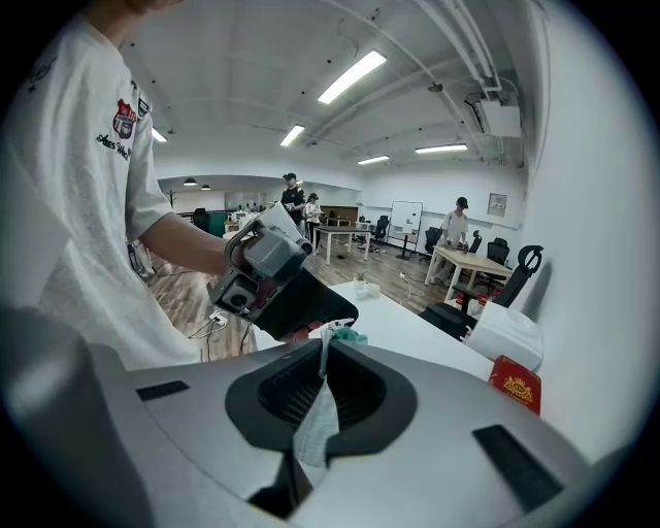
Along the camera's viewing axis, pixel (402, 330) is 0.5 m out.
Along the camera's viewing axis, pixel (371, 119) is 2.8 m out.
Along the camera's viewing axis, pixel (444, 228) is 2.5 m out.
